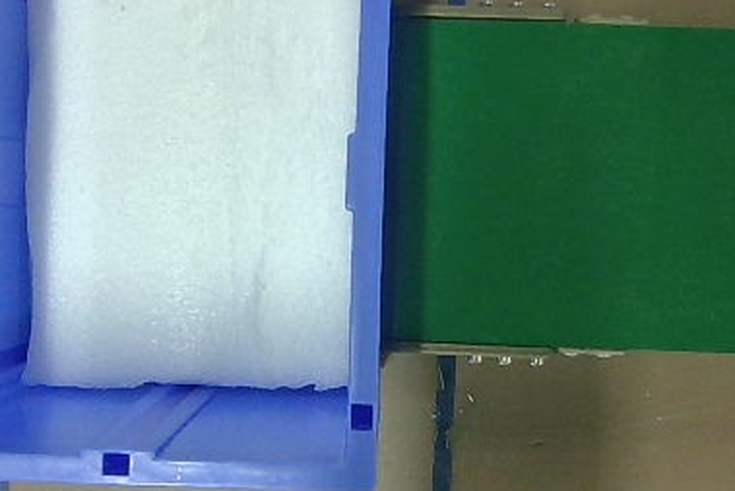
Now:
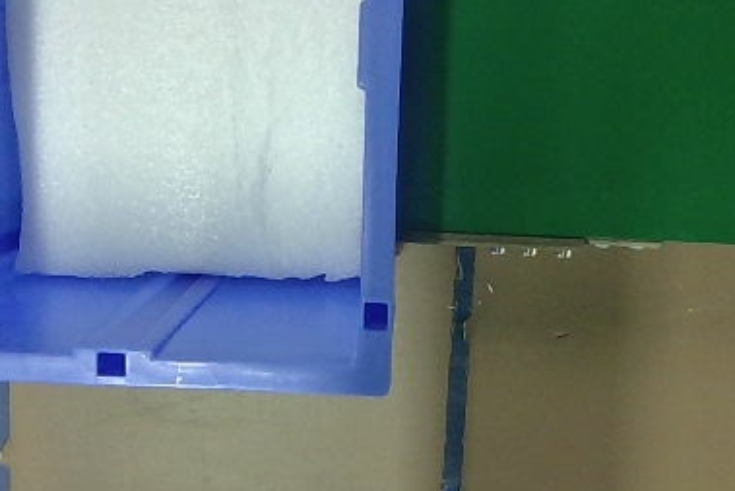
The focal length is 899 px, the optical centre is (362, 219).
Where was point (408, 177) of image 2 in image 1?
[391, 291]
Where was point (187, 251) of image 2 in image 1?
[185, 362]
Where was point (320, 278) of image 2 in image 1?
[310, 387]
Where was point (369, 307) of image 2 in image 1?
[356, 409]
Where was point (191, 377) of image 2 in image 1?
[189, 476]
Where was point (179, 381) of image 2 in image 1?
[178, 479]
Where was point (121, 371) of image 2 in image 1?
[124, 471]
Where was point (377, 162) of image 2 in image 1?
[362, 275]
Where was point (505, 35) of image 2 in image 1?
[476, 164]
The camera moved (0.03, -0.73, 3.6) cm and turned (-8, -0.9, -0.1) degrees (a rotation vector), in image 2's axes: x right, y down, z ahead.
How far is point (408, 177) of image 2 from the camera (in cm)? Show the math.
In image 1: (391, 291)
Lens distortion: small
Corrected for the turn = (391, 291) rotated by (8, 0.9, 0.1) degrees = (405, 165)
Parallax in y = 165 - 177 = -12 px
Pixels from centre = 165 - 219 = -54 px
Depth = (focal length * move down - pixels from centre * move ahead) / parallax = (899 * (-0.73) - (-54) * 3.6) / (-12) = (-656.27 - (-194.4)) / (-12) = -461.87 / (-12) = 38.5 cm
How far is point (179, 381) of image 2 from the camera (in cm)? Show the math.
In image 1: (178, 479)
Lens distortion: small
Corrected for the turn = (178, 479) rotated by (8, 0.9, 0.1) degrees = (198, 347)
Parallax in y = 347 - 381 = -34 px
Pixels from centre = 347 - 219 = 128 px
Depth = (focal length * move down - pixels from centre * move ahead) / parallax = (899 * (-0.73) - 128 * 3.6) / (-34) = (-656.27 - 460.8) / (-34) = -1117.07 / (-34) = 32.9 cm
